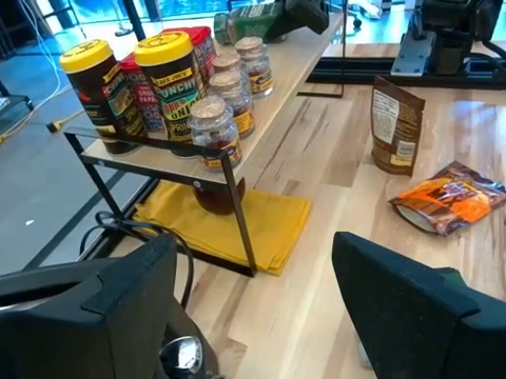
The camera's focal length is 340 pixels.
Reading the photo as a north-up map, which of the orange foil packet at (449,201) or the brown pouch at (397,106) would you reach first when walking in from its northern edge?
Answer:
The brown pouch.
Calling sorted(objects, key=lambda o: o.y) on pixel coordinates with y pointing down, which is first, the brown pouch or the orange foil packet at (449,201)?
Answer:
The brown pouch.
